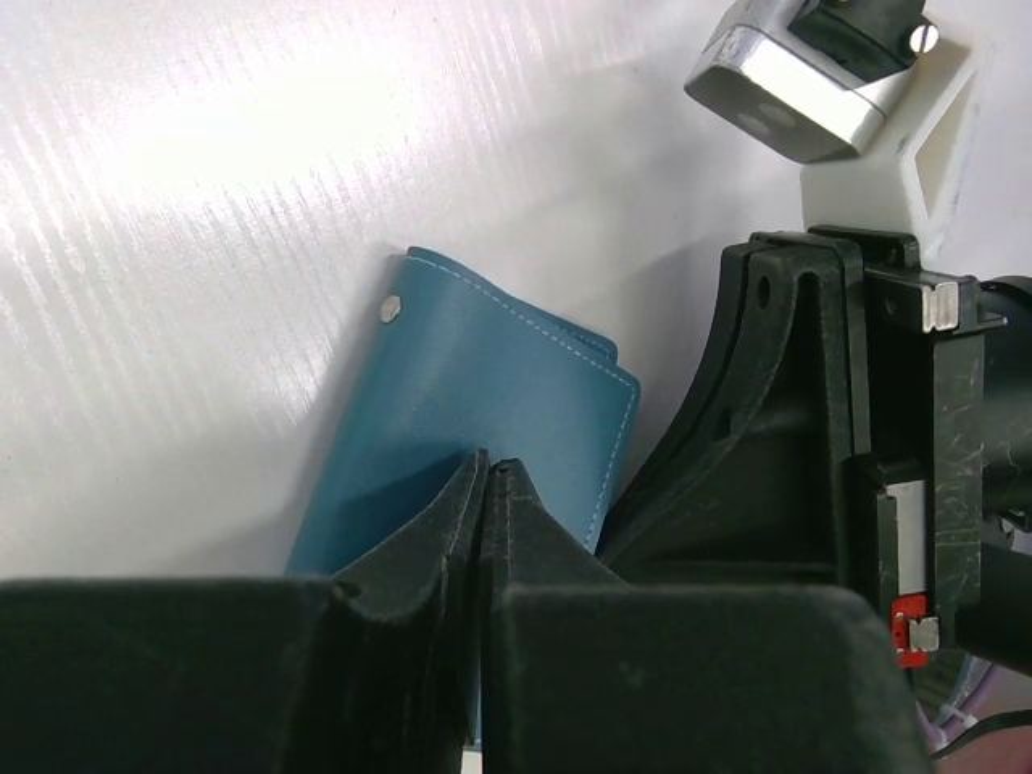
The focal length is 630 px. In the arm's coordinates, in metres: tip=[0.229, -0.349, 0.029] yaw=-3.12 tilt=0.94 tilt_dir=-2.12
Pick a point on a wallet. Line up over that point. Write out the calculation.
Wallet: at (470, 420)
Going straight down, the gripper lands at: (459, 462)
Error right in the image ≈ -0.008 m
Error up in the image ≈ 0.014 m
Image right, in the arm's axes = (cos(yaw), sin(yaw)) = (cos(-3.12), sin(-3.12)) = (-1.000, -0.022)
Image up, in the arm's axes = (-sin(yaw), cos(yaw)) = (0.022, -1.000)
Move = error right · image right + error up · image up = -0.008 · (-1.000, -0.022) + 0.014 · (0.022, -1.000) = (0.008, -0.014) m
Target = tip + move = (0.229, -0.349) + (0.008, -0.014) = (0.237, -0.363) m
Length of the move = √(0.008² + (-0.014)²) = 0.016 m
Already lined up (within 0.02 m)? 0.016 < 0.02, so yes
